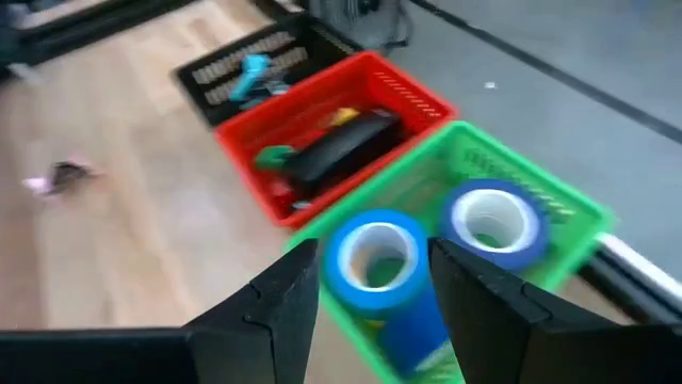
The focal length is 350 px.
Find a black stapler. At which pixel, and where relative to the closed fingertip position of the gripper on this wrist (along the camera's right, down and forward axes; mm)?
[341, 149], offset (-14, -48, 134)

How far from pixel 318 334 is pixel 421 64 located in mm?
1640

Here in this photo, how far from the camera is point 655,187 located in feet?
3.750

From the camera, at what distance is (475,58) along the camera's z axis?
1.645 m

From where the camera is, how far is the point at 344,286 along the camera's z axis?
187 mm

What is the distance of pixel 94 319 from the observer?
24.9cm

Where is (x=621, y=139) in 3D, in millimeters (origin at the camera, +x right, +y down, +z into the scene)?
(1017, -197, 1271)

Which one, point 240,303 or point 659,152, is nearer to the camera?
point 240,303

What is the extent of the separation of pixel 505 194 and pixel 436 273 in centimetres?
13.3

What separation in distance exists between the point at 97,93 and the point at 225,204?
10.55 inches

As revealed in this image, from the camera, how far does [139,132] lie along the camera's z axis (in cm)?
36.5

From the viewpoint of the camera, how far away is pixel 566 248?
20.9cm

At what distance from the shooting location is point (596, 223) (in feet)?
0.621

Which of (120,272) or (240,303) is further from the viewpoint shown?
(120,272)

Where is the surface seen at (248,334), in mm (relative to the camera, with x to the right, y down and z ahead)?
(-14, 21, 51)

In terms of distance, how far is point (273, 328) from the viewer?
0.198ft

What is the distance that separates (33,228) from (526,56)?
6.137 ft

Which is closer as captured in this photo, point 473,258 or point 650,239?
point 473,258
